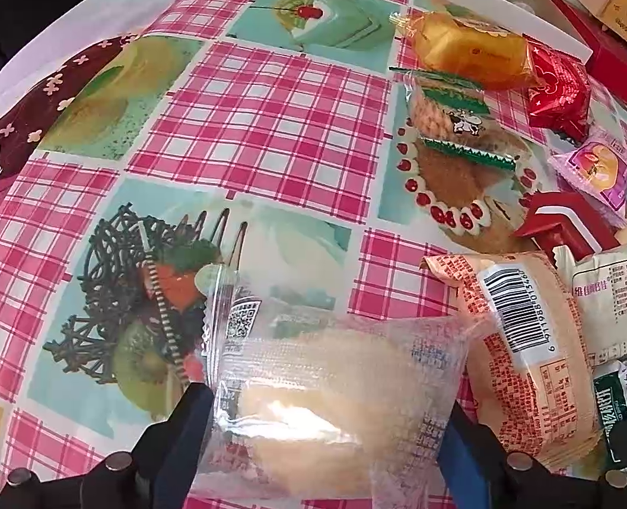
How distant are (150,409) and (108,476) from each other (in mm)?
62

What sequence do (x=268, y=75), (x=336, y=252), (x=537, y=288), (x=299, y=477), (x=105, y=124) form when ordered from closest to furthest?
(x=299, y=477), (x=537, y=288), (x=336, y=252), (x=105, y=124), (x=268, y=75)

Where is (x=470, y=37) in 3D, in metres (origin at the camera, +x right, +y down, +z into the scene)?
(0.105, -0.151, 0.199)

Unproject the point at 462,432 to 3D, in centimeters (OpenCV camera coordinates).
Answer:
(4.0, 4.6, 8.3)

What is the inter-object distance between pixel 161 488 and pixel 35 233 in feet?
0.49

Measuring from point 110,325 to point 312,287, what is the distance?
8.7cm

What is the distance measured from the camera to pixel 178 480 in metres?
0.07

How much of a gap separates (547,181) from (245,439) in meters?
0.23

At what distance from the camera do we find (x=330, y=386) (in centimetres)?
9.1

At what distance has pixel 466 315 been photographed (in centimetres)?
13.2

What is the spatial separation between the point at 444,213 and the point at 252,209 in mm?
93

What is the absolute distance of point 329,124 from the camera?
19.3 cm

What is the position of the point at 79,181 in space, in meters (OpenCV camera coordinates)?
(-0.123, -0.042, 0.163)

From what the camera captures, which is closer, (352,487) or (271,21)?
(352,487)

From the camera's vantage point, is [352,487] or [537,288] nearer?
[352,487]

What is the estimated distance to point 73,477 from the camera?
2.42 inches

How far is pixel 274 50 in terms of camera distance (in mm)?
224

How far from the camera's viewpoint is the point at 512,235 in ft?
0.58

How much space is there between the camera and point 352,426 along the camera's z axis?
88mm

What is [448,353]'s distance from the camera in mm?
96

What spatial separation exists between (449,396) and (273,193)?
0.12 meters

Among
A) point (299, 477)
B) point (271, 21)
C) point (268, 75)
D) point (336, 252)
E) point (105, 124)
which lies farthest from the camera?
point (271, 21)

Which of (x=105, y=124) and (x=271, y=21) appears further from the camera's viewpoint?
(x=271, y=21)
